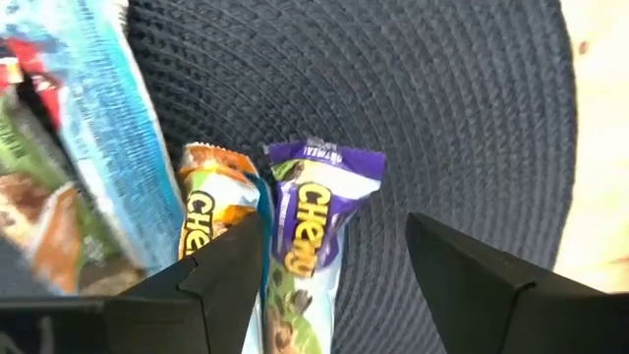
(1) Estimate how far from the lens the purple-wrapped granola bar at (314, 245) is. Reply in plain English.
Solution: About 109 millimetres from the camera.
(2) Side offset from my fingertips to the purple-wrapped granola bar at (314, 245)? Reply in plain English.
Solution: Something like 10 millimetres left.
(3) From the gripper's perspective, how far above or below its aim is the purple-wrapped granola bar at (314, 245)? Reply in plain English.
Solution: Estimate: 5 millimetres down.
